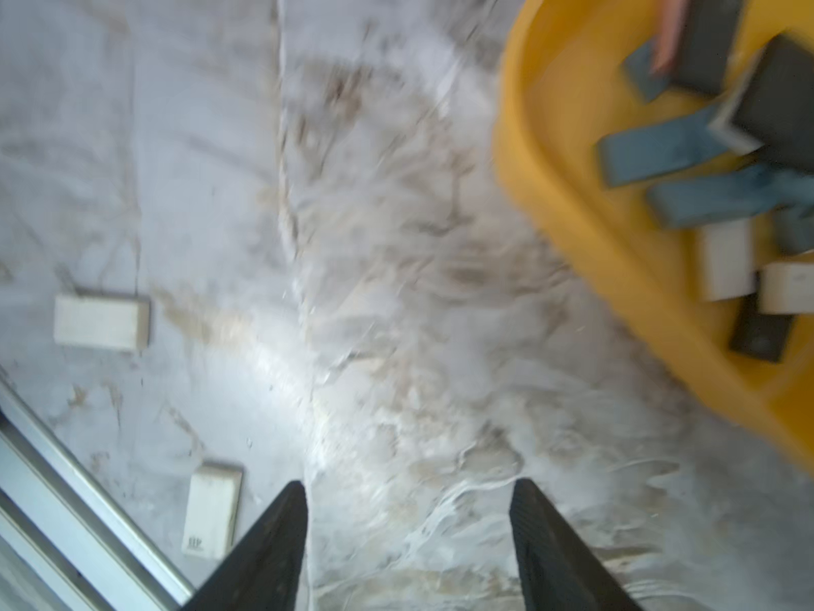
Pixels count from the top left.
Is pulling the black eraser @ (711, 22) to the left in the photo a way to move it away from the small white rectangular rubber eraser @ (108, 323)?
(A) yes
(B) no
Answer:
(B)
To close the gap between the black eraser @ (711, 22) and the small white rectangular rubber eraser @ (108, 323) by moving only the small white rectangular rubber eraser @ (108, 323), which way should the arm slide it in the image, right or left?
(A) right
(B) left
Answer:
(A)
